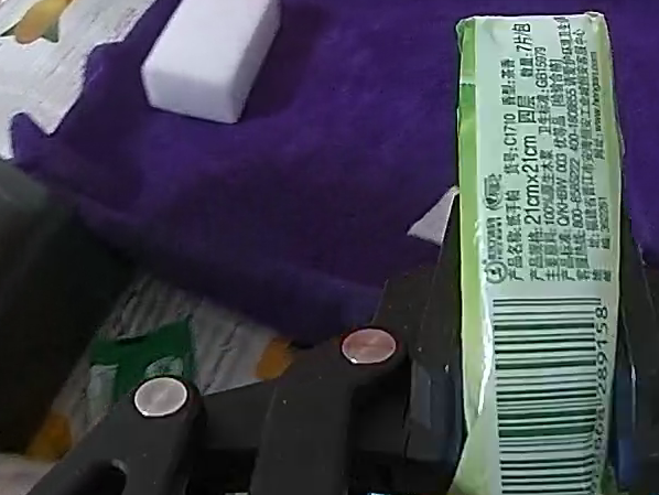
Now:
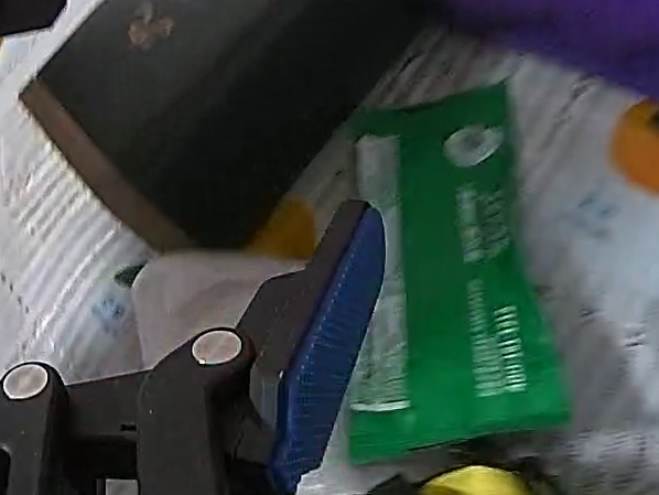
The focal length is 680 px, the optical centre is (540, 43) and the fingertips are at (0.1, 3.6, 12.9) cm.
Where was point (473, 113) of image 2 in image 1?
[166, 345]
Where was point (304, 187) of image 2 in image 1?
[62, 402]
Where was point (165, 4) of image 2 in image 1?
out of view
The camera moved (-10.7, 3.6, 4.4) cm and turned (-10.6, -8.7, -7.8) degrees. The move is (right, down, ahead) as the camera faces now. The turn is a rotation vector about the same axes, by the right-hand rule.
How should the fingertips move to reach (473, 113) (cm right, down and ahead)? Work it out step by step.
In image 1: (166, 345)
Lens distortion: too large to triangulate
Estimated depth ~ 22.8 cm
Right of the camera = (x - centre x) * depth / focal length = (473 - 540) * 22.8 / 680 = -2.2 cm
Down from the camera = (y - centre y) * depth / focal length = (113 - 43) * 22.8 / 680 = 2.3 cm
From the fingertips = (right, down, depth) - fingertips = (-2.2, 2.3, 22.8) - (0.1, 3.6, 12.9) = (-2.3, -1.3, 9.9) cm
Between the fingers? no
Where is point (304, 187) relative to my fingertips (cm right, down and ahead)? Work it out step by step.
In image 1: (62, 402)
Lens distortion: too large to triangulate
Estimated depth ~ 21.7 cm
Right of the camera ~ -8.0 cm
Down from the camera ~ 4.9 cm
From the fingertips = (right, down, depth) - fingertips = (-8.0, 4.9, 21.7) - (0.1, 3.6, 12.9) = (-8.1, 1.3, 8.8) cm
Between the fingers? no
